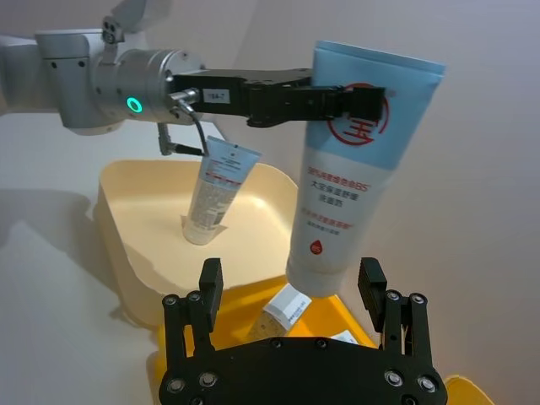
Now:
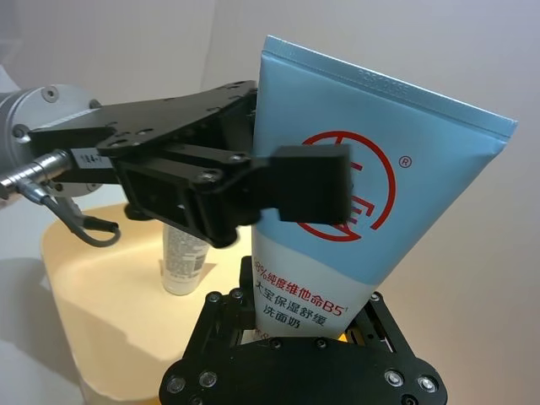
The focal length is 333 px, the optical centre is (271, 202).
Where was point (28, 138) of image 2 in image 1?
[171, 79]
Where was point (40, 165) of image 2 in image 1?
[187, 94]
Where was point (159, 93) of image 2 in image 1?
hidden
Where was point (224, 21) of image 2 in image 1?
[262, 26]
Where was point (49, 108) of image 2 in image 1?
[183, 64]
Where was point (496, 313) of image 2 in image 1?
[449, 287]
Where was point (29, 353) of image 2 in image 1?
[78, 262]
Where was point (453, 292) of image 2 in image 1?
[419, 269]
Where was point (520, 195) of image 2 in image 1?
[478, 196]
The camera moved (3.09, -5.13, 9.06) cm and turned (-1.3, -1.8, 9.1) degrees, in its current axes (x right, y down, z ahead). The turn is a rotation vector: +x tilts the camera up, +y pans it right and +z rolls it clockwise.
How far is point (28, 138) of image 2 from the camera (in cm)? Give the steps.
In image 1: (171, 79)
Lens distortion: small
With the camera's turn undone = (171, 79) rotated by (1.3, 1.8, -9.1) degrees = (163, 88)
Disparity in x = 163 - 28 = 135 px
Pixels from centre = 163 - 271 = -108 px
Depth = (focal length · move right - pixels from centre · move ahead) / disparity = (333 · 3.09 - (-108) · 9.06) / 135 = (1028.97 - (-978.48)) / 135 = 2007.45 / 135 = 14.9 cm
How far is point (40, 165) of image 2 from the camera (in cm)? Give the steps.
In image 1: (187, 94)
Lens distortion: small
With the camera's turn undone = (187, 94) rotated by (1.3, 1.8, -9.1) degrees = (181, 100)
Disparity in x = 181 - 40 = 141 px
Pixels from centre = 181 - 271 = -90 px
Depth = (focal length · move right - pixels from centre · move ahead) / disparity = (333 · 3.09 - (-90) · 9.06) / 141 = (1028.97 - (-815.4)) / 141 = 1844.37 / 141 = 13.1 cm
